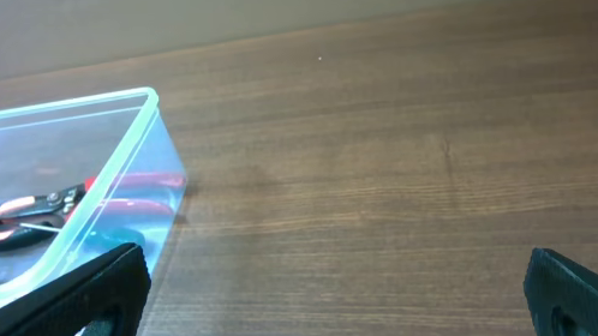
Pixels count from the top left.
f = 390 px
Operator: How far is it, along the gripper's heading, from the fingertips to the container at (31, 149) (metres)?
Robot: That'd be 0.248 meters.
Operator: Is the container to the gripper's left or to its right?
Robot: Left, no doubt.
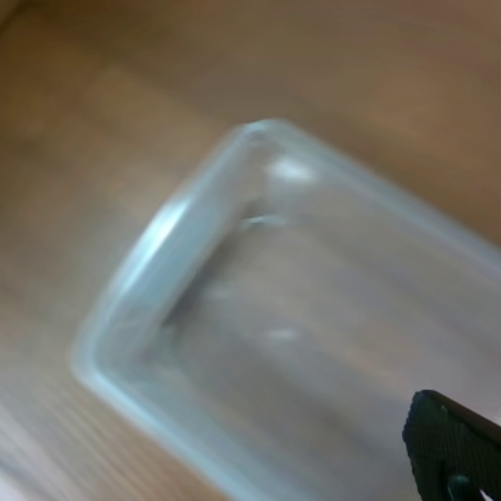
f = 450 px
Operator: How far is it, along the gripper's heading, from the fingertips to the container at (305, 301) (metres)?
Robot: That'd be 0.225 meters.
Operator: Is the container to the gripper's left or to its right?
Robot: Right, no doubt.
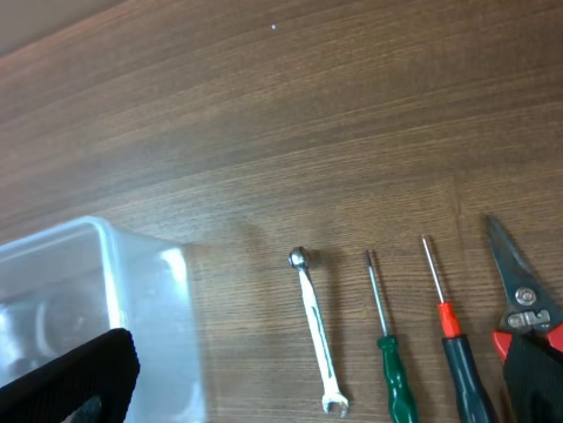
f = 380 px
Operator: How far is it, along the gripper's heading, from the fingertips to the container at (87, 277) (metres)?
Robot: That'd be 0.235 meters.
Operator: Is the container to the gripper's left or to its right?
Robot: Left, no doubt.
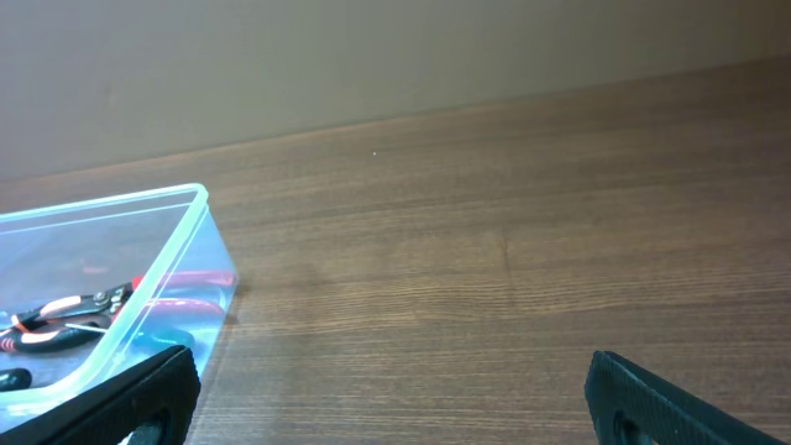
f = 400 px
Operator: How far is it, along the gripper's heading, from the fingertips to the container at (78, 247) (metres)?
Robot: That'd be 0.248 meters.
Operator: Is the container to the gripper's left or to its right?
Robot: Left, no doubt.
